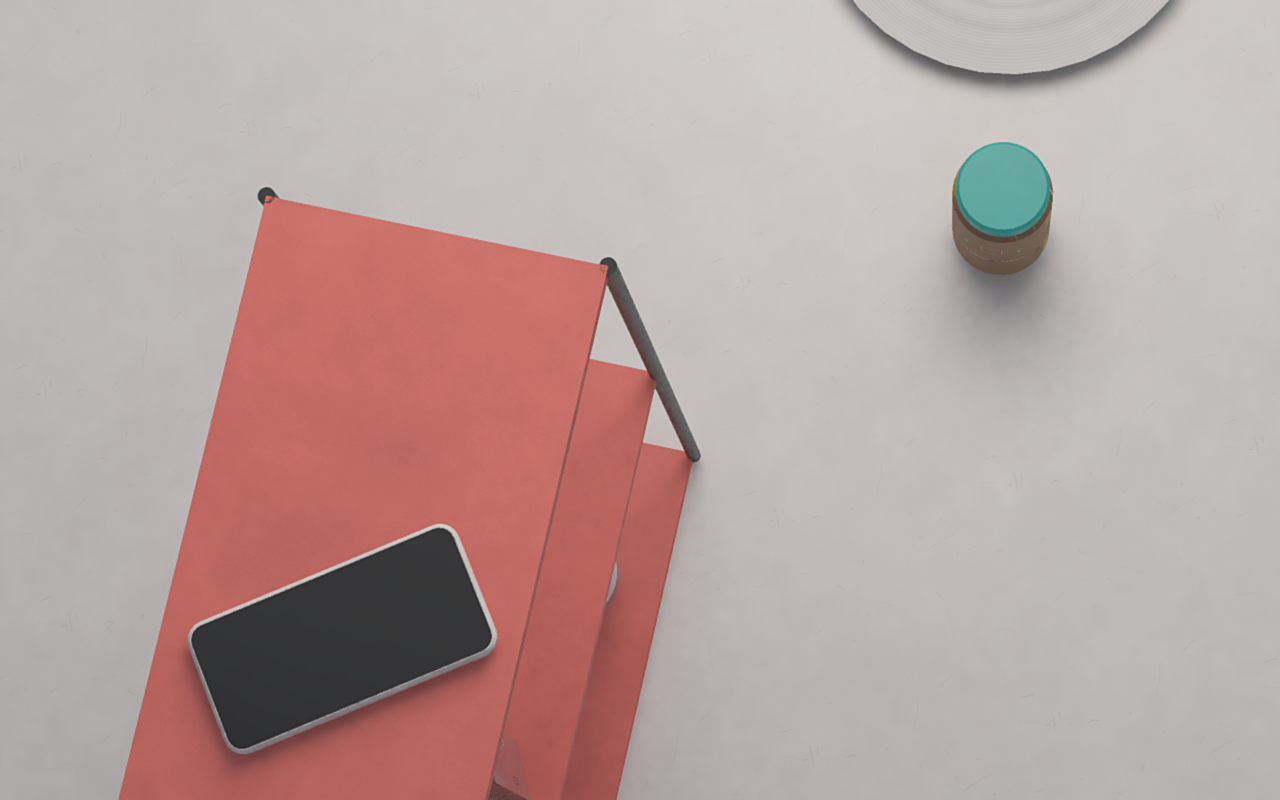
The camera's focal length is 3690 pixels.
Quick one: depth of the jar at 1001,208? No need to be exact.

Maybe 2.3 m.

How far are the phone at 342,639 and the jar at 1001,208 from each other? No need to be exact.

They're about 0.7 m apart.

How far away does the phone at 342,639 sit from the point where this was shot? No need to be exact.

1.8 m from the camera.

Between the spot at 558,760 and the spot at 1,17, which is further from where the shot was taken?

The spot at 1,17, by depth.

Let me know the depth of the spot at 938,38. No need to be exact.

2.5 m.

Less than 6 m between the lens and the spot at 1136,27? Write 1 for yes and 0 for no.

1

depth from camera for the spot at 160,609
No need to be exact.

Roughly 2.4 m.

